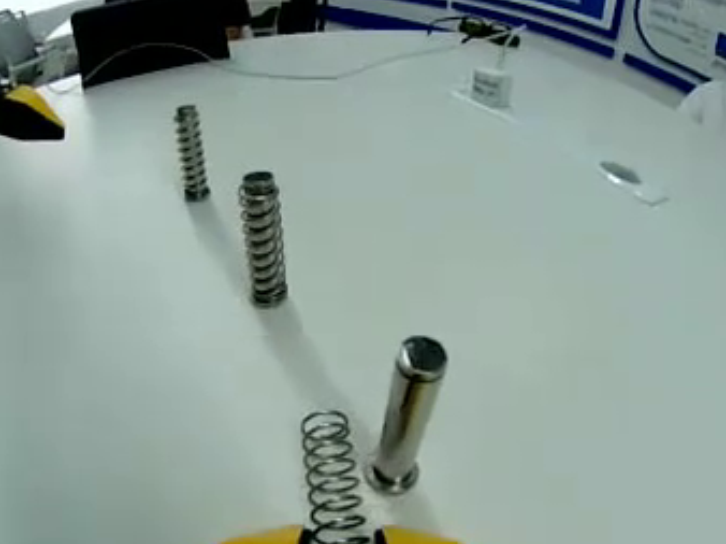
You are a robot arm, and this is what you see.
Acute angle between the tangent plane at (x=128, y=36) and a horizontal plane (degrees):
78
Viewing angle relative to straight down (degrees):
52
